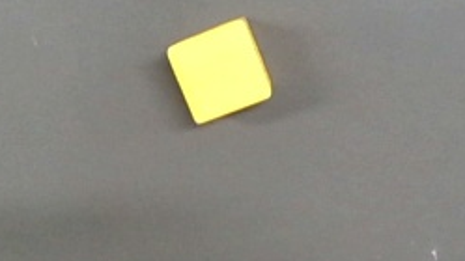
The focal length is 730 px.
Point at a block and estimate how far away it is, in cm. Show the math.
Position in the image: (219, 69)
Endpoints: (178, 89), (262, 55)
Span in the image = √((262 - 178)² + (89 - 55)²) = 91 px
Real span ≈ 5.4 cm
Depth = focal length · real span / span in the image = 730 · 5.4 / 91 = 43.3 cm
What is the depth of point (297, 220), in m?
0.50
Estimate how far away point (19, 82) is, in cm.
48.2
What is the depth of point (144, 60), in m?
0.48
